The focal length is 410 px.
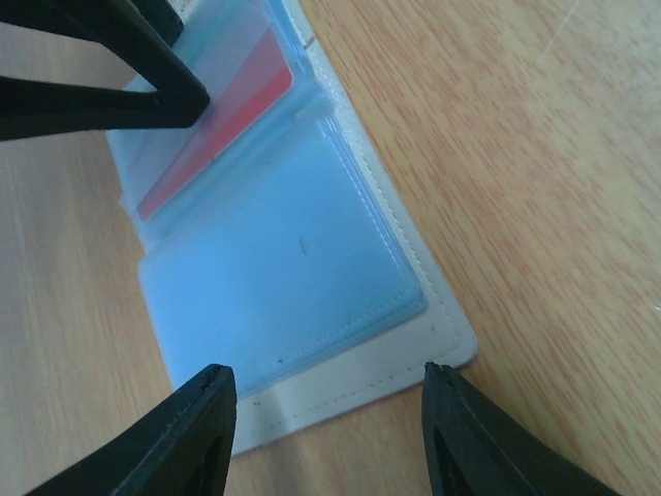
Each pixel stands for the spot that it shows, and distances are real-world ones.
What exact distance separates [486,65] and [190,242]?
109 millimetres

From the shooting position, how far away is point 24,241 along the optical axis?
0.24m

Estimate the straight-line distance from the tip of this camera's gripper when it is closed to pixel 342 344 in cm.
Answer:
1.7

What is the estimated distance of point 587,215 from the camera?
0.271 ft

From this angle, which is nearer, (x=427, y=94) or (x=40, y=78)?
(x=427, y=94)

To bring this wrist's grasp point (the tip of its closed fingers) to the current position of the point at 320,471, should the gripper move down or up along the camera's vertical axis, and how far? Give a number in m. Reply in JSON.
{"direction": "down", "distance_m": 0.031}

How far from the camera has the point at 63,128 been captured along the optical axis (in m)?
0.11

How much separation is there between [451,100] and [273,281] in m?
0.07

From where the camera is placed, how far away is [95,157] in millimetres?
199

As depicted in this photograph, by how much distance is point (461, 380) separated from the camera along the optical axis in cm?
8.1

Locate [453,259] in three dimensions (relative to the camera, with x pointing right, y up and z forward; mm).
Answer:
(31, -4, 97)

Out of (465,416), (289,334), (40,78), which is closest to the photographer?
(465,416)

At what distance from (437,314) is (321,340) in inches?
1.34

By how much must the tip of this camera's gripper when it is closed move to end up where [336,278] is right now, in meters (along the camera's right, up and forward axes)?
(0.002, 0.025, 0.017)

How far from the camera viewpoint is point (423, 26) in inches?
4.16

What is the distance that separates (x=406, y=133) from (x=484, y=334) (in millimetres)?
54

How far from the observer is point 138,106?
4.87 inches

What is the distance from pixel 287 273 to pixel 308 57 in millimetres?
67

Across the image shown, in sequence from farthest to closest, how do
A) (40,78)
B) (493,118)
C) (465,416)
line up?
(40,78) > (493,118) > (465,416)

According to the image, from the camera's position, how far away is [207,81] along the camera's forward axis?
0.15 metres

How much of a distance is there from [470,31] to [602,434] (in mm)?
94

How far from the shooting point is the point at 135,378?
168 mm

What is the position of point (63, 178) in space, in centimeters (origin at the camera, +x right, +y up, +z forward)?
(-14.3, 3.6, 21.7)

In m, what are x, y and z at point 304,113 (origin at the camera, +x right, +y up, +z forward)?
(-0.007, 0.040, 0.122)

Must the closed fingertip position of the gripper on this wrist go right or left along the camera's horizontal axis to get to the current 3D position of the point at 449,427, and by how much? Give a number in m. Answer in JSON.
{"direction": "right", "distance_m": 0.023}

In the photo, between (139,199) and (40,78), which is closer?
(139,199)
